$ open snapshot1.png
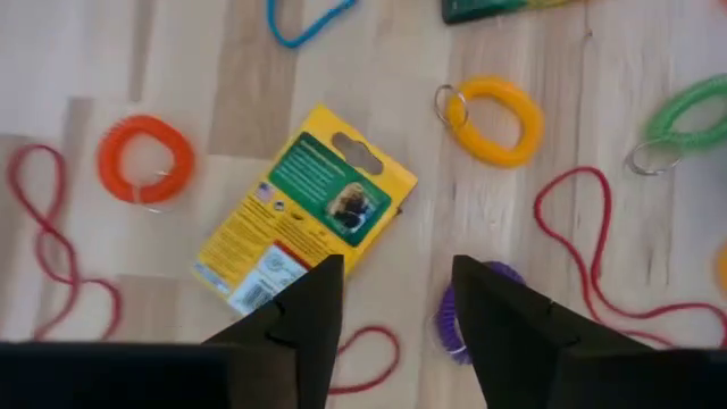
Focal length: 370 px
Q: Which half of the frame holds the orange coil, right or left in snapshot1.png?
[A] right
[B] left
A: B
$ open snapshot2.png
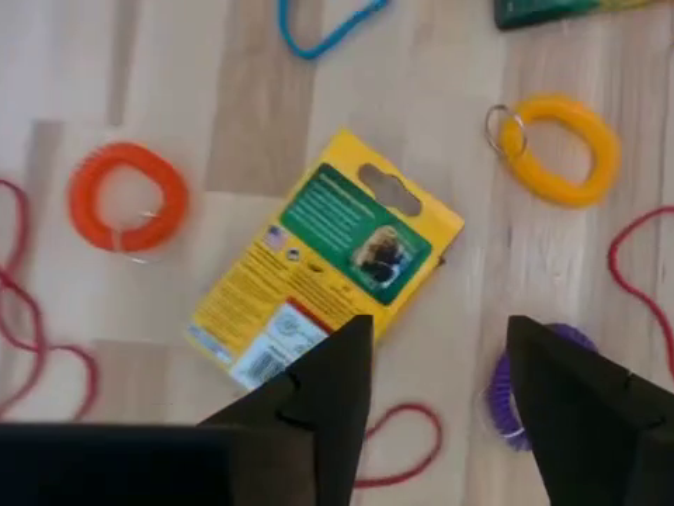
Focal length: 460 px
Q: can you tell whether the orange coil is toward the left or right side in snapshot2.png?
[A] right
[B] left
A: B
